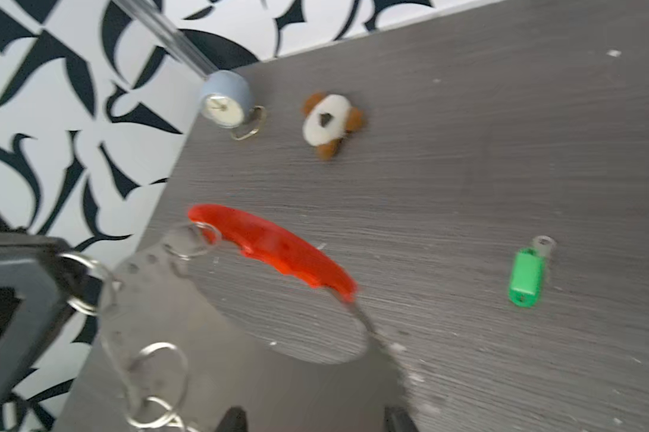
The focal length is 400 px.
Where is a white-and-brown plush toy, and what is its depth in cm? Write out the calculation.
Location: (334, 117)
Opposite edges: (306, 141), (347, 99)
Size in pixels = √((347 − 306)² + (141 − 99)²) = 59 px
True size ≈ 7.7 cm
Depth = focal length × true size / size in pixels = 400 × 7.7 / 59 = 52.2 cm
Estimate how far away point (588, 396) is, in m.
0.286
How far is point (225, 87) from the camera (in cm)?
64.3
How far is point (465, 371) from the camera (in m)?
0.340
